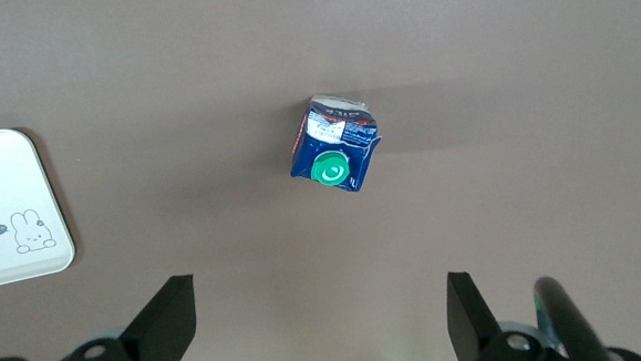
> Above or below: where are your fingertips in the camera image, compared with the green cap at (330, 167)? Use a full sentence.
The fingertips appear below the green cap at (330, 167) in the camera image.
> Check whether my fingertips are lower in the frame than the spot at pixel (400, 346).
No.
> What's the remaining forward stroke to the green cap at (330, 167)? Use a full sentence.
For the fingertips to be even with the green cap at (330, 167), the arm must advance 228 millimeters.
